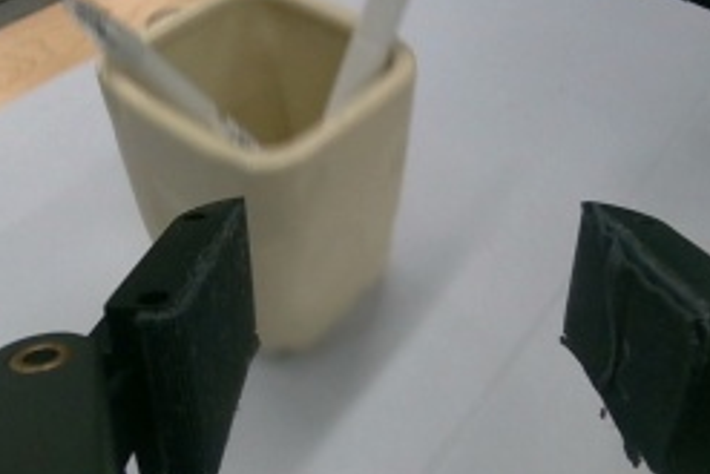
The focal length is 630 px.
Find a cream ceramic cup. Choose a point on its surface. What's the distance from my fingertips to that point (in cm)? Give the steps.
Where the fingertips would meet: pixel (398, 280), depth: about 10.8 cm
Cream ceramic cup: pixel (254, 41), depth: about 23.3 cm
Ahead = object depth - fingertip depth = 23.3 - 10.8 = 12.5 cm
Right of the fingertips: about -4.9 cm
Down from the fingertips: about -9.5 cm
Total distance = sqrt(ahead^2 + right^2 + down^2) = sqrt(12.5^2 + (-4.9)^2 + (-9.5)^2) = 16.4 cm
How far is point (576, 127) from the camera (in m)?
0.358
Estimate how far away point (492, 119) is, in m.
0.357
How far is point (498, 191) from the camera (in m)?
0.323
